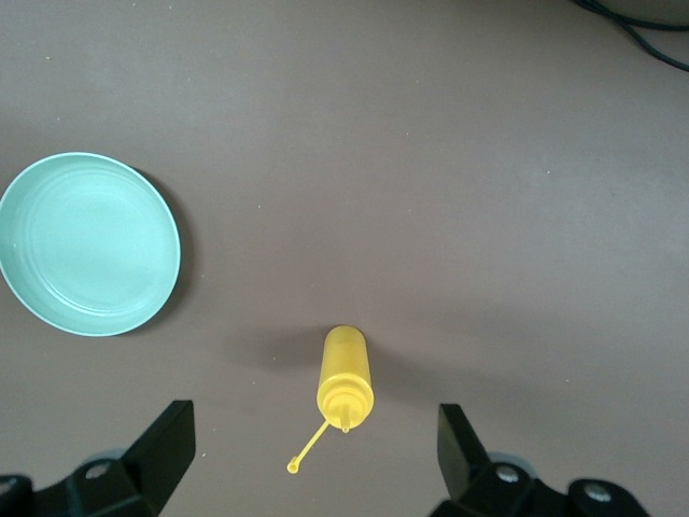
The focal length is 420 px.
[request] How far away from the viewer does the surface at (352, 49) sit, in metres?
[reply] 0.432 m.
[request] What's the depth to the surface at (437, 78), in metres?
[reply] 0.436 m.
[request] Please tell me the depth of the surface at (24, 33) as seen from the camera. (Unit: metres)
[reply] 0.431 m.
